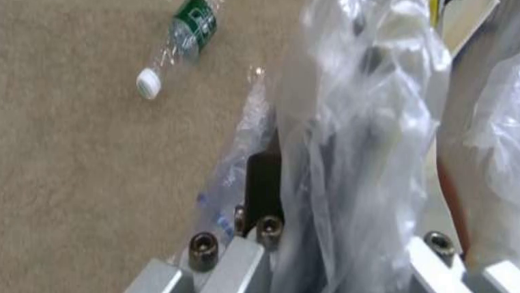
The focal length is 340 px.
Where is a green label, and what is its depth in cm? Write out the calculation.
Position in the image: (196, 14)
Edge pixels: (188, 27), (211, 10)
Span in pixels = sqrt((211 - 188)^2 + (27 - 10)^2) = 29 px
Physical span ≈ 4.4 cm
Depth = focal length * physical span / span in pixels = 340 * 4.4 / 29 = 51.6 cm
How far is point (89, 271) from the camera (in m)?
0.391
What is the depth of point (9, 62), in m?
0.429
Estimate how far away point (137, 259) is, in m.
0.426
